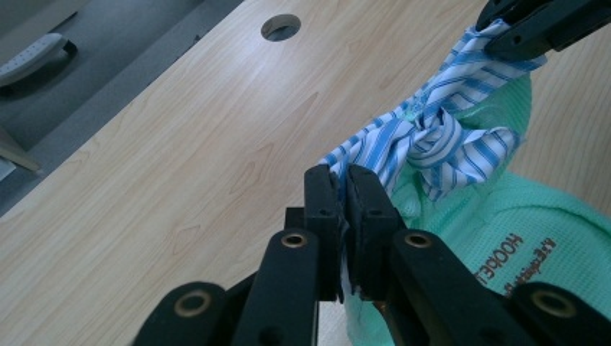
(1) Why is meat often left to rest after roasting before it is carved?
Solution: Resting helps the meat hold on to its juices when it is cut.
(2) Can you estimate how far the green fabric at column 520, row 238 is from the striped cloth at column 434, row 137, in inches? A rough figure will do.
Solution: approx. 6 in
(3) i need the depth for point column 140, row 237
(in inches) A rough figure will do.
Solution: approx. 11 in
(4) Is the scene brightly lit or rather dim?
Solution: Rather dim
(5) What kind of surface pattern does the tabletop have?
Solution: It has a light wood-grain pattern.
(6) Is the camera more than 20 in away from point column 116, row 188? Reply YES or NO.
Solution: NO
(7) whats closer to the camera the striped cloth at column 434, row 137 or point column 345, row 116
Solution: the striped cloth at column 434, row 137
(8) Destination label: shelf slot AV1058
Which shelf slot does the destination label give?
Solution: The label gives shelf slot AV1058.
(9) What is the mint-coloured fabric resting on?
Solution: A wooden tabletop
